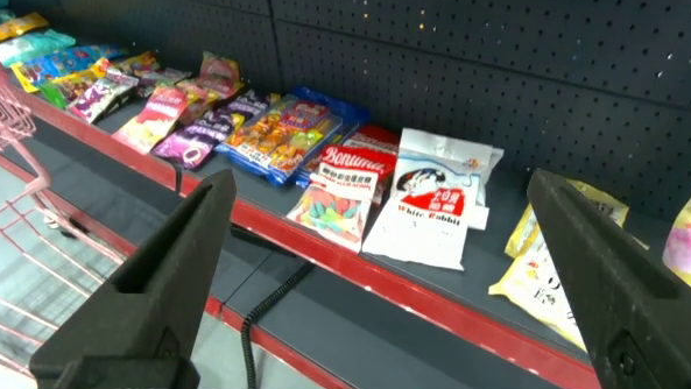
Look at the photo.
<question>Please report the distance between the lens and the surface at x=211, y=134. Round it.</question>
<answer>Somewhere near 73 centimeters.</answer>
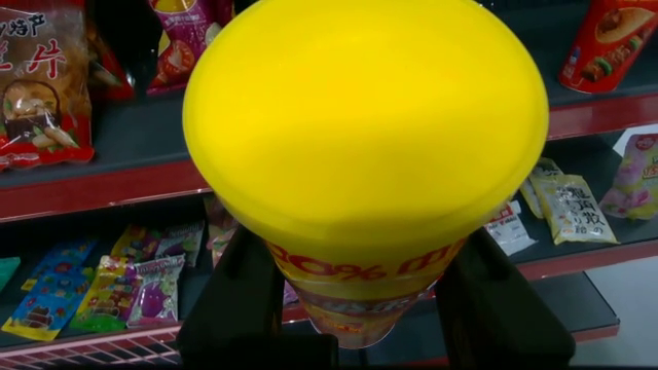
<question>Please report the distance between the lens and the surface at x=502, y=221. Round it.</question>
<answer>Somewhere near 74 centimeters.</answer>
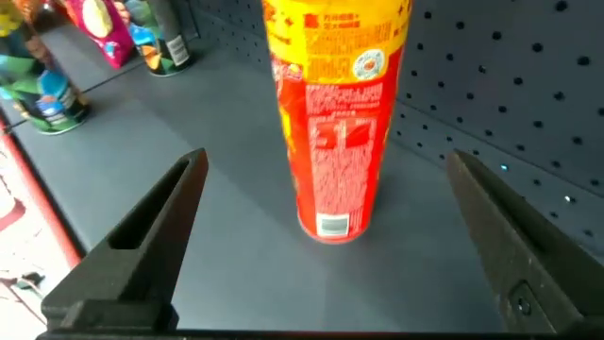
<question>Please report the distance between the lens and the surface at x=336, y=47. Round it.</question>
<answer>Somewhere near 12 centimeters.</answer>
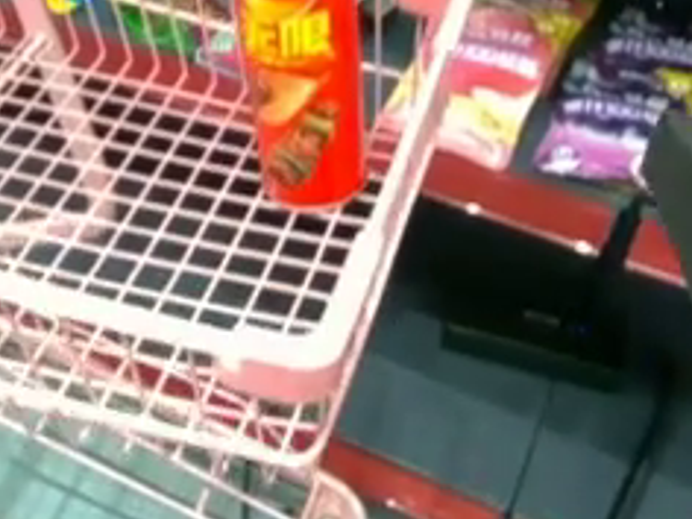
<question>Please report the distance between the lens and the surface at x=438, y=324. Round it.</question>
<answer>Somewhere near 114 centimeters.</answer>
